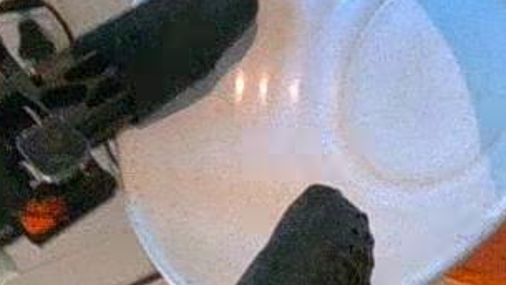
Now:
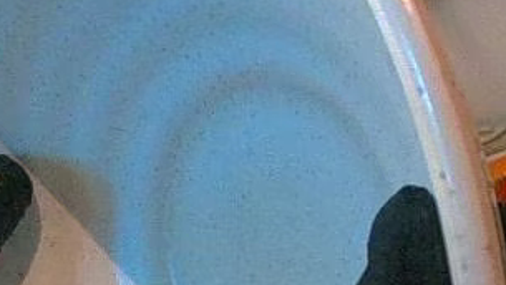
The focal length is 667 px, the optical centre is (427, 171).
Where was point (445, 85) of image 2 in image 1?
moved
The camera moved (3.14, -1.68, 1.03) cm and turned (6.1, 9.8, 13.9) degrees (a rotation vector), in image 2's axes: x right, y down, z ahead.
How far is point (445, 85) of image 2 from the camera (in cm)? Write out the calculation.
Match in image 1: it moved, so can't triangulate
Depth by eye ≈ 6.1 cm
